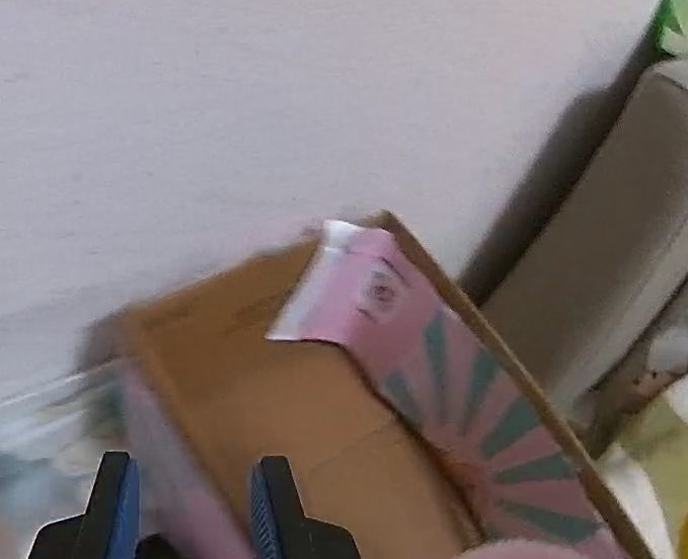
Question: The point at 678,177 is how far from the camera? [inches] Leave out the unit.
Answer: 14.1

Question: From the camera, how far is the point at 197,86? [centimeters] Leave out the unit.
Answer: 23.9

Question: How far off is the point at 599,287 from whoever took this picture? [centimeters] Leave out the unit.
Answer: 42.1

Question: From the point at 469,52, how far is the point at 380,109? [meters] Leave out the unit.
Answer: 0.062

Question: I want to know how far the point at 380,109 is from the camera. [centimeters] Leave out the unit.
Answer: 31.5

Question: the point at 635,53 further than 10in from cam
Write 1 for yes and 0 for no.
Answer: 1

